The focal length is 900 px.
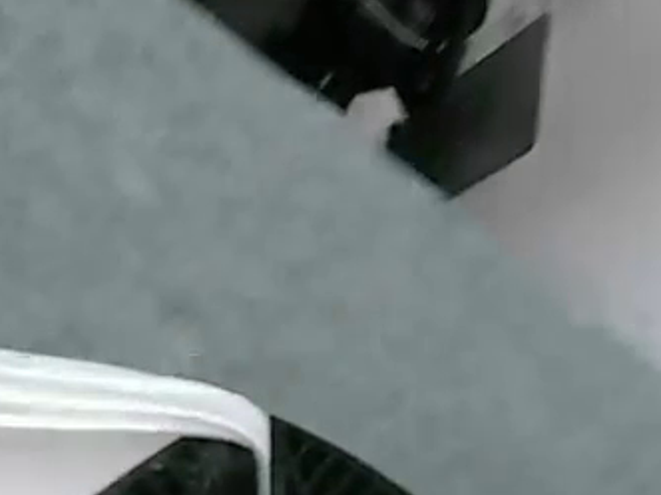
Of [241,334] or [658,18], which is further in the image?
[658,18]

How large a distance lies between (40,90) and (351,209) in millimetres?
148

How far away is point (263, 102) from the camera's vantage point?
1.420 feet

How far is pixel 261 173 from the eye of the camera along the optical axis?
0.416m

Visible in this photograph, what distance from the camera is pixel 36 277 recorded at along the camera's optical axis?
1.117ft

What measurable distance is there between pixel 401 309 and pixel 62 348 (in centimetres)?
16.2

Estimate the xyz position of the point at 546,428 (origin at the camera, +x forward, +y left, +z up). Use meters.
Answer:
(0.443, -0.107, -0.090)

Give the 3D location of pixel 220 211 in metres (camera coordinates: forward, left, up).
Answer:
(0.395, 0.048, 0.015)

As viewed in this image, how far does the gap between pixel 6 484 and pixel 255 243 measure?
0.247 m

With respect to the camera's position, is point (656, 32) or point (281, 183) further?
point (656, 32)

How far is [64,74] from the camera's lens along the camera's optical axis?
0.384m

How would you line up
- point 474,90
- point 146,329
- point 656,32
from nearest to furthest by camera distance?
point 146,329 < point 656,32 < point 474,90

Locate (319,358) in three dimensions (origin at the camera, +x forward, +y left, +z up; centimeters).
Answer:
(39.1, 0.5, -4.9)

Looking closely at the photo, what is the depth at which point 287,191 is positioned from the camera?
0.419 meters

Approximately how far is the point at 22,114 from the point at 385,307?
0.177m

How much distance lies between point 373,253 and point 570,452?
0.462 ft

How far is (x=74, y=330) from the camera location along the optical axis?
33.9 centimetres

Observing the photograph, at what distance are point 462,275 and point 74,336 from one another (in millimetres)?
202

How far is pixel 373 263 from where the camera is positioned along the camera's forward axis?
16.86 inches

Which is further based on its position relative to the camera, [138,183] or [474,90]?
[474,90]

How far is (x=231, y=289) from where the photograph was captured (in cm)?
38.3

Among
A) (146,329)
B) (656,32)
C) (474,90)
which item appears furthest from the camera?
(474,90)

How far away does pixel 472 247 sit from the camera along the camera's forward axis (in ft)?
1.535
